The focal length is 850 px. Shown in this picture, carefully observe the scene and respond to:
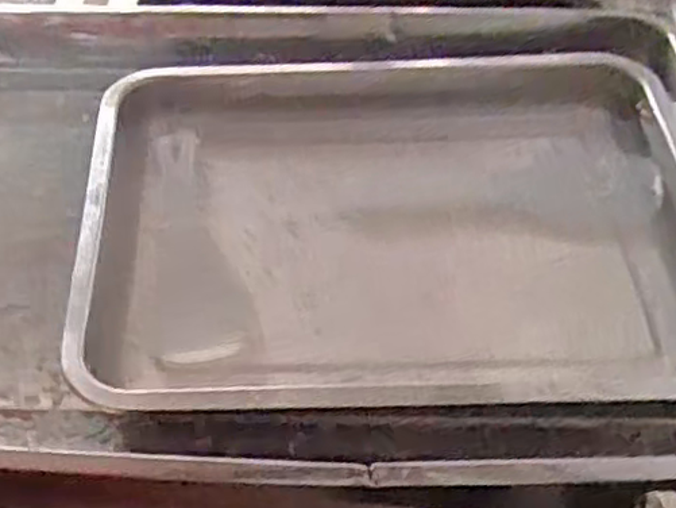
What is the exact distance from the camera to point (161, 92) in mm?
633

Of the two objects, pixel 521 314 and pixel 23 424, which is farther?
pixel 521 314

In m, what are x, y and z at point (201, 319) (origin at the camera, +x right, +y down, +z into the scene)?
(-0.080, 0.038, 0.490)

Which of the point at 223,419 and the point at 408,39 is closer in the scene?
the point at 223,419

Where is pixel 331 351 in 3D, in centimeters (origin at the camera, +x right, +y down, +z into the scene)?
(-0.4, 5.9, 50.8)

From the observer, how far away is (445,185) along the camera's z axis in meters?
0.604

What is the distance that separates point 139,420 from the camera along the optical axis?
47.4cm

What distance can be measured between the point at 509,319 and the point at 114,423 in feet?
0.807

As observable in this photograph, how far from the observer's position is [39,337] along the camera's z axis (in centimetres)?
50.6

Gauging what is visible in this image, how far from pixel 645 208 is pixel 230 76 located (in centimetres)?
30.3

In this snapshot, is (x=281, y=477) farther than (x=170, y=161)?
No

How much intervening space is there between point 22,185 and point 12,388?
0.559 feet

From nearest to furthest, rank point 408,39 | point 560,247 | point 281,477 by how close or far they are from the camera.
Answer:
point 281,477, point 560,247, point 408,39

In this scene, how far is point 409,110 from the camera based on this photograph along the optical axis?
63.8cm

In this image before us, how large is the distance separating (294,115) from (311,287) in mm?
157

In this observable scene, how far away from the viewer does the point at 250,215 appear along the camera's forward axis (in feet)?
1.881

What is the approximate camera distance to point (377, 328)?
520 mm

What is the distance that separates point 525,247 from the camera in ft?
1.901

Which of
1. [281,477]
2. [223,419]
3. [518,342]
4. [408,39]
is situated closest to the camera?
[281,477]

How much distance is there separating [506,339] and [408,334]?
0.059 m

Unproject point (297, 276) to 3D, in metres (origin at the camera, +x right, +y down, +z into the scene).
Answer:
(-0.026, 0.014, 0.538)

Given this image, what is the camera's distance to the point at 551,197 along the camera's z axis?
60.5cm

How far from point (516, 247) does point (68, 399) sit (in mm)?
304
